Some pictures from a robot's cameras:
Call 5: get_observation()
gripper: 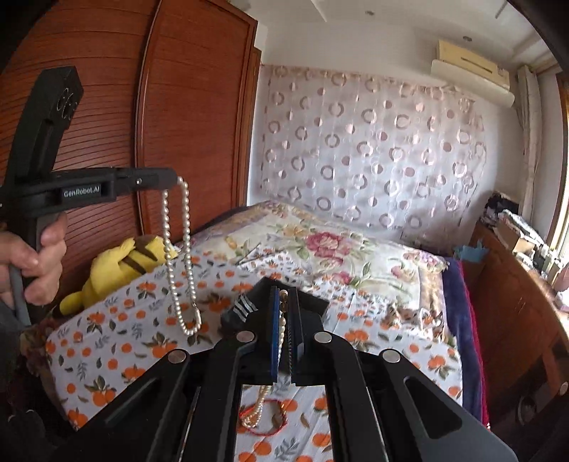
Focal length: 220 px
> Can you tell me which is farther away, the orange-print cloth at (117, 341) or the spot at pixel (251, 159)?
the spot at pixel (251, 159)
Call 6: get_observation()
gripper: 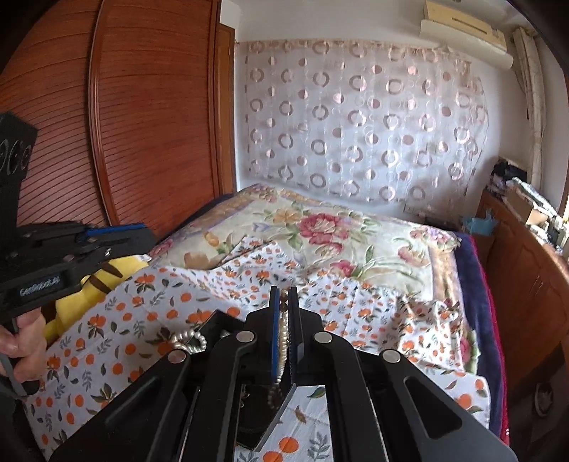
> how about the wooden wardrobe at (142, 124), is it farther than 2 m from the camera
no
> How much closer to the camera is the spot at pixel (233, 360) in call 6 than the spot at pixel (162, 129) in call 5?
0.711 m
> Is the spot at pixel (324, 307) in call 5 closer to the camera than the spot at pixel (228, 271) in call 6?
yes
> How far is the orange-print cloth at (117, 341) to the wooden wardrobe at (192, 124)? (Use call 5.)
1.019 m
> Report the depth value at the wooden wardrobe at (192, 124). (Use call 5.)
0.925 m
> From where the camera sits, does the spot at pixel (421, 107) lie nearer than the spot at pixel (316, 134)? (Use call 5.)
yes
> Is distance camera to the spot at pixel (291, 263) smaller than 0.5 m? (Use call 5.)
no
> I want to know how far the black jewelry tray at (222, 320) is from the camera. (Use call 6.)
0.253 m
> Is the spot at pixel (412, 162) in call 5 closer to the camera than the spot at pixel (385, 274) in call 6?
no
